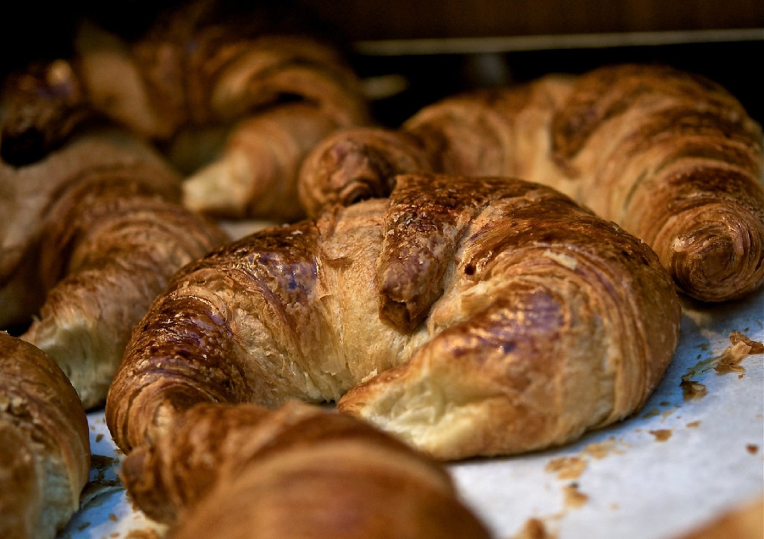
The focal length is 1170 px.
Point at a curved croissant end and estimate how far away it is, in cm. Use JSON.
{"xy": [290, 478], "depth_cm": 21.7}
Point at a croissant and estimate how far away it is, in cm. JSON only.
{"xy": [413, 320], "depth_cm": 28.9}
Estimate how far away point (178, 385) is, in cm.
27.7
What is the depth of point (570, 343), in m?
0.259
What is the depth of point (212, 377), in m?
0.286
